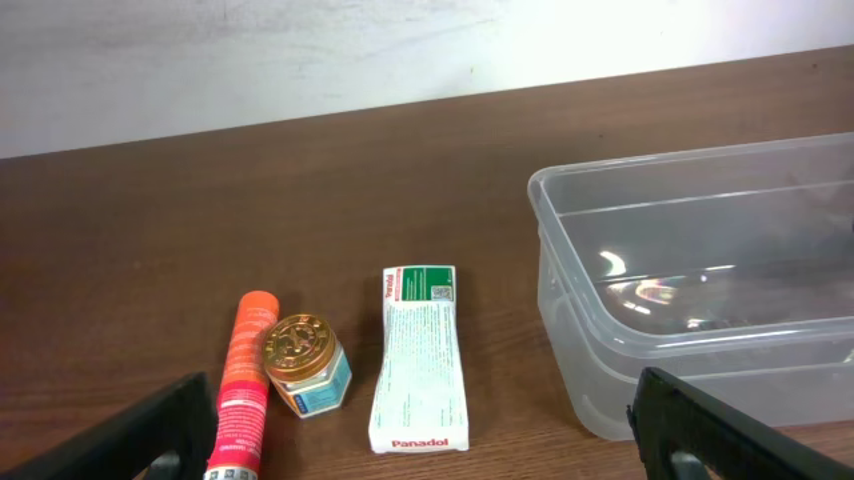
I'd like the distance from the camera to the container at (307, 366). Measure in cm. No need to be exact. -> Around 23 cm
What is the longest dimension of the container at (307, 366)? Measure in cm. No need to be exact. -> Around 6 cm
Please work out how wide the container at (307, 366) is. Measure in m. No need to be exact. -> Around 0.04 m
